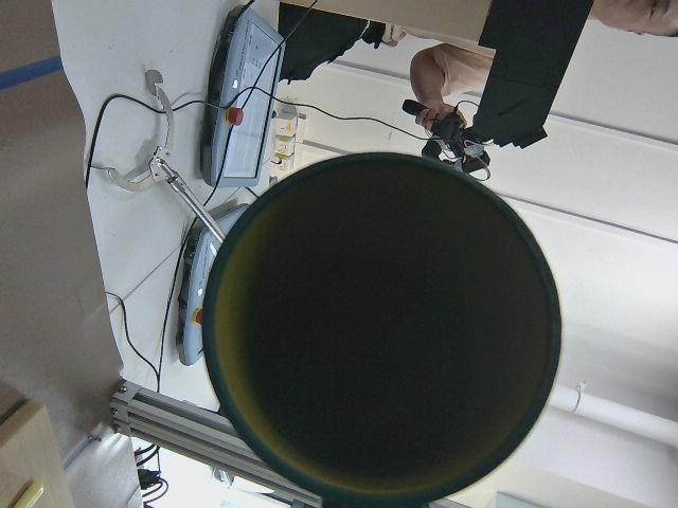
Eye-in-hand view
The range offset of the spot at pixel (185, 432) beyond the spot at pixel (2, 392) is 0.159m.
Going straight from the spot at pixel (450, 207) to the spot at pixel (119, 464) covers 0.664m.
Of the spot at pixel (135, 389) and the spot at pixel (196, 20), the shallower in depth is the spot at pixel (135, 389).
The distance between the lens and the spot at pixel (450, 207) is 0.131m.
The depth of the spot at pixel (119, 464) is 0.641m.
The spot at pixel (111, 223) lies at roughly 0.653m from the camera.
The direct distance between the spot at pixel (196, 20) and the spot at pixel (135, 389) works out to 0.518m.
